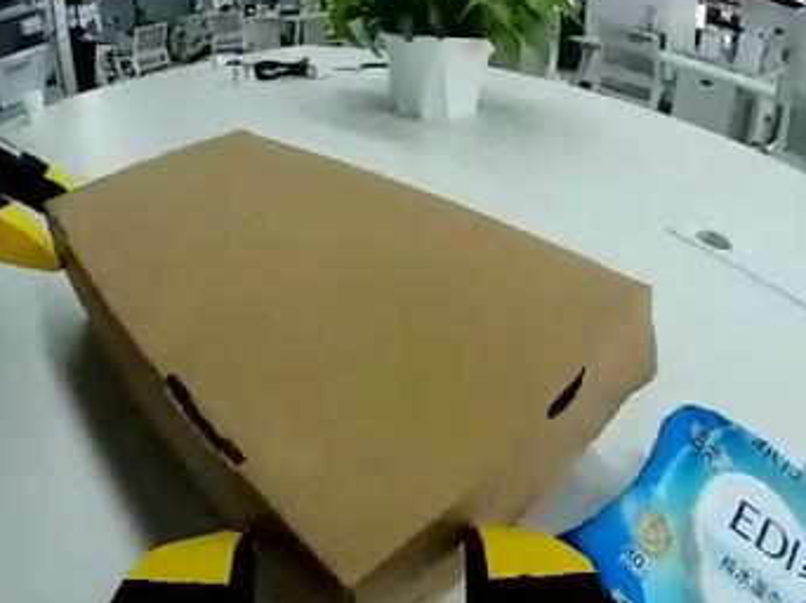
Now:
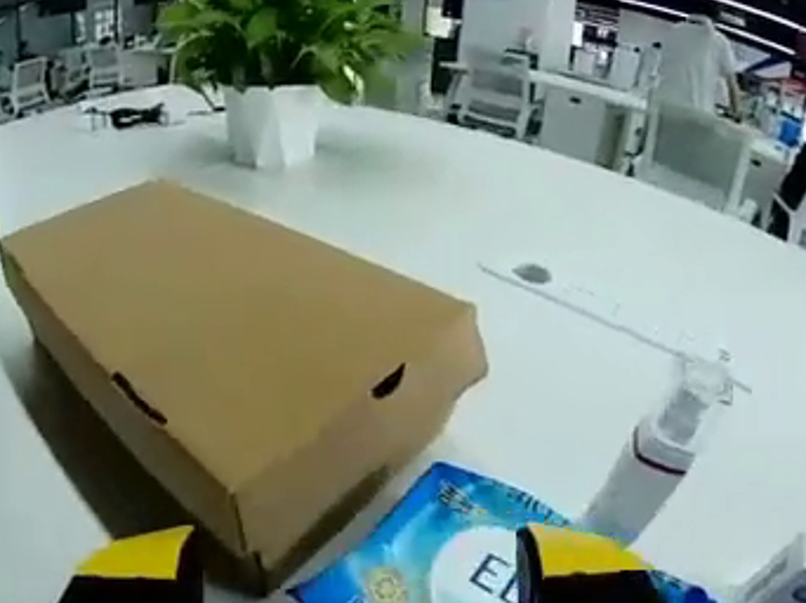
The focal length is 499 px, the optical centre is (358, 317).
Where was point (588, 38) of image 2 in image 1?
[711, 21]
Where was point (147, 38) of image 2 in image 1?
[269, 6]
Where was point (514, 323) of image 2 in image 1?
[702, 292]
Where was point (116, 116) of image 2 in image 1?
[260, 68]
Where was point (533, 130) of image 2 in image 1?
[665, 111]
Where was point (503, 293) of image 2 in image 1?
[688, 259]
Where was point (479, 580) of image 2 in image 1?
[737, 527]
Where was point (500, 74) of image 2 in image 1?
[630, 51]
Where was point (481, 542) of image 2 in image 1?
[735, 488]
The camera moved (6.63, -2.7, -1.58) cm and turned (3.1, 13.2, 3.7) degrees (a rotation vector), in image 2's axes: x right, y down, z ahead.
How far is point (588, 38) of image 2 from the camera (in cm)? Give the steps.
In image 1: (711, 21)
Lens distortion: too large to triangulate
Depth by eye: about 520.4 cm
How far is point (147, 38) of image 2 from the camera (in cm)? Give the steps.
In image 1: (269, 6)
Lens distortion: too large to triangulate
Depth by eye: about 542.5 cm
